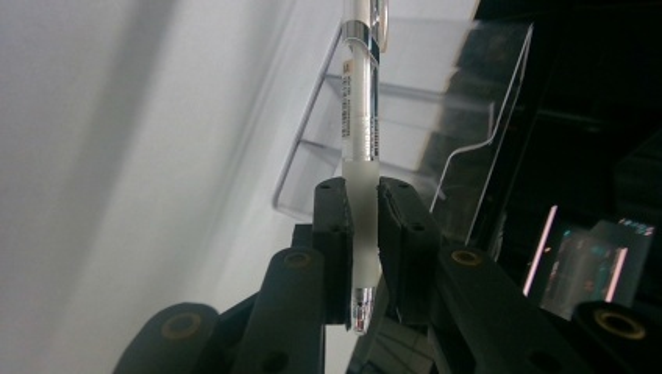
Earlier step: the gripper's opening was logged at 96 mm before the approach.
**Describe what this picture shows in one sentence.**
A black gripper holds a pen upright in the frame, with a clear plastic organizer on a white surface behind it.

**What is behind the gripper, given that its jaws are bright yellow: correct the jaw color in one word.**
Black

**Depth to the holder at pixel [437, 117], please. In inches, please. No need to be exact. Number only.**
6

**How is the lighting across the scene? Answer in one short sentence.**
The left side is pale and lit, while the right side is very dark.

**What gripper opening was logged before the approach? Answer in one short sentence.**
The logged gripper opening was 96 mm.

